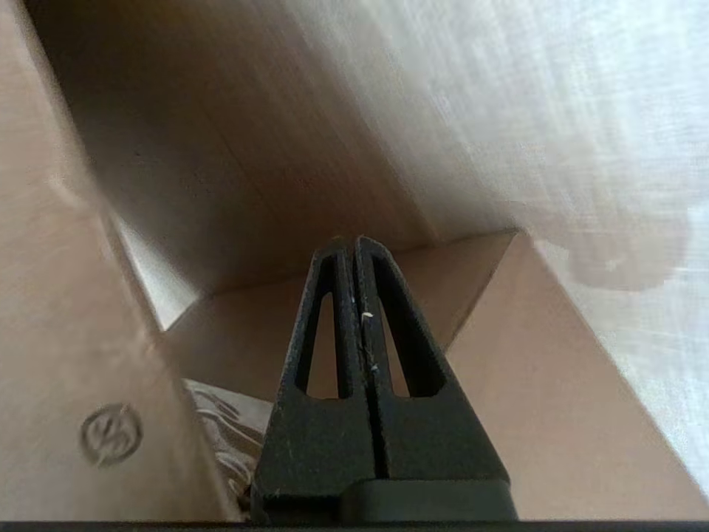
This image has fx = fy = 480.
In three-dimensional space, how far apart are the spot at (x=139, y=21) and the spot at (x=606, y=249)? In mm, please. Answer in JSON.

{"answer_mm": 188}

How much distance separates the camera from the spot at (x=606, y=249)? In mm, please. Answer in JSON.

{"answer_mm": 145}

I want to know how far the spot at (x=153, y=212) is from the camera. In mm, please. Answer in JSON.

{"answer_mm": 319}

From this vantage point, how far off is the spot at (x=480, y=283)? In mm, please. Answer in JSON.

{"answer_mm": 138}

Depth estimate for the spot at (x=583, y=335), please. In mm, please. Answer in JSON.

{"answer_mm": 163}

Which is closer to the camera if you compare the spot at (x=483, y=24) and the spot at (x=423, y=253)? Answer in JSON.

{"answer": "spot at (x=483, y=24)"}

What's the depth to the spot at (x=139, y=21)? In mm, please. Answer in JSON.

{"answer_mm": 184}

